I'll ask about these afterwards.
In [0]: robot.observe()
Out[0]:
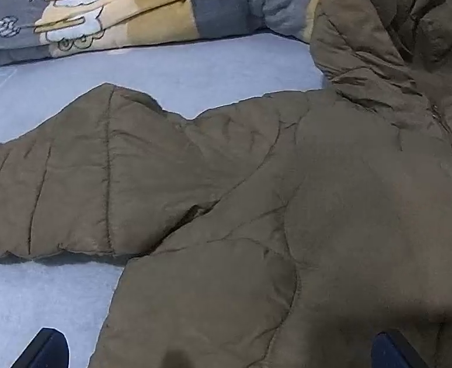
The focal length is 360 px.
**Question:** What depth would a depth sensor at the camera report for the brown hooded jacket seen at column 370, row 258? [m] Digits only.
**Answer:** 0.189

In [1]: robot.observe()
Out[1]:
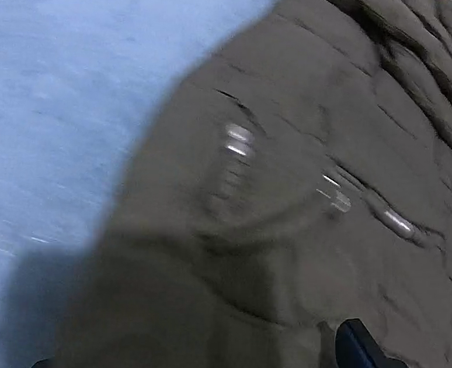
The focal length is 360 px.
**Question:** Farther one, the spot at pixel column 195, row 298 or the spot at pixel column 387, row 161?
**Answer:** spot at pixel column 387, row 161

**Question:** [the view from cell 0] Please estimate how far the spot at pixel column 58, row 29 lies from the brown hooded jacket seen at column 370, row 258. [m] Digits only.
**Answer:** 0.581

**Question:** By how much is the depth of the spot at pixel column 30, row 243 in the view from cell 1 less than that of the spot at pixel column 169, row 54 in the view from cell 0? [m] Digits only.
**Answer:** 0.416

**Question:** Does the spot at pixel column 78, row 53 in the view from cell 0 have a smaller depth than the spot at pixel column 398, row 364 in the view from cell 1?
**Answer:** No.

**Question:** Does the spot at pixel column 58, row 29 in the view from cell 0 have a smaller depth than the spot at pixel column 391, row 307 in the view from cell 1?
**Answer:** No.

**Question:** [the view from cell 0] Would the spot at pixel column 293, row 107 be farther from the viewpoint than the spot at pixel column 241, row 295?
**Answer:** Yes.

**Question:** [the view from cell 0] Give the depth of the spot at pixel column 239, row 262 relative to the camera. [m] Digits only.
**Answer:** 0.211

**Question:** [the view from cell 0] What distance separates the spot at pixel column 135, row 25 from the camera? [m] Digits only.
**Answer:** 0.524

